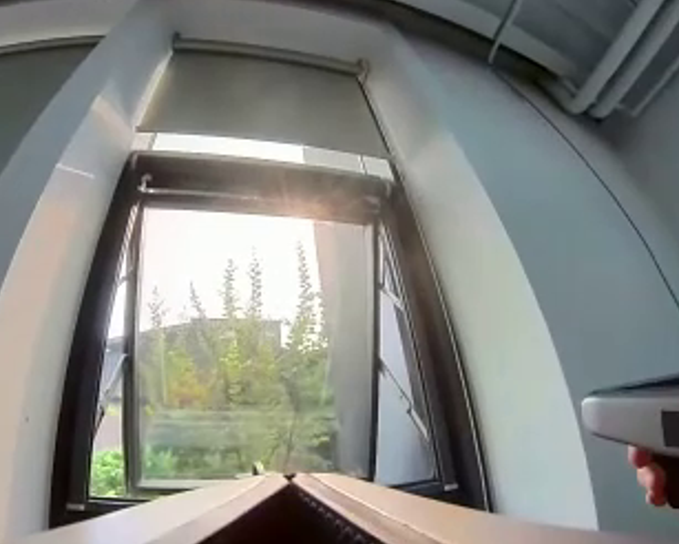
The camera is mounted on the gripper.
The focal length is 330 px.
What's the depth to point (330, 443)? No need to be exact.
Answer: Depth: 0.86m.
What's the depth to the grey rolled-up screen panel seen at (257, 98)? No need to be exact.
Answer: Depth: 1.00m.
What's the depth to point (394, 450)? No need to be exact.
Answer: Depth: 0.82m.
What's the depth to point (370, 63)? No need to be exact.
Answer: Depth: 1.26m.
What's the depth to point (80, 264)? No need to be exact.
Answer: Depth: 0.49m.
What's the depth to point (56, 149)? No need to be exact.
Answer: Depth: 0.39m.
